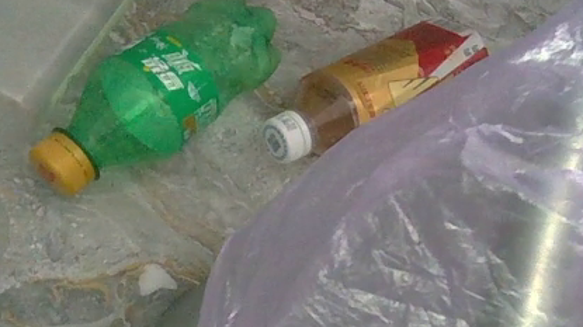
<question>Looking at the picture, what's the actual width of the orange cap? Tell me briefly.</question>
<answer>Best guess: 29 mm.</answer>
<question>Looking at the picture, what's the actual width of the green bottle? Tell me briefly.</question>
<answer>Best guess: 55 mm.</answer>
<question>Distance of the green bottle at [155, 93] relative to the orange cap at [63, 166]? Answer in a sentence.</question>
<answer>The distance is about 58 mm.</answer>
